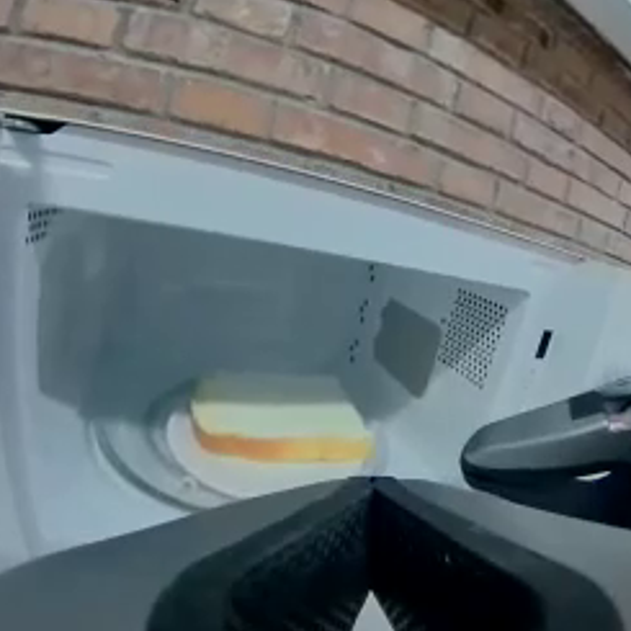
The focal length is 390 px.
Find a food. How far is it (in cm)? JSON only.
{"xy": [258, 418], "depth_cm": 28.1}
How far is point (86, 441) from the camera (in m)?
0.231
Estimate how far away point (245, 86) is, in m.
0.404
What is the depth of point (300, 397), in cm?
31.9
